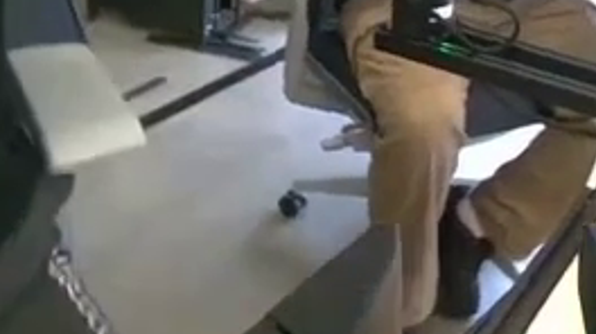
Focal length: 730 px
From the camera, how far is the seated person near (416, 120)?
~1.16 metres.

Compare the depth of the spot at (353, 296) and the spot at (504, 111). Which is farther?
The spot at (504, 111).

Determine whether the spot at (425, 271) is positioned at a distance of less than 3.2 metres from the camera. Return a boolean.
True

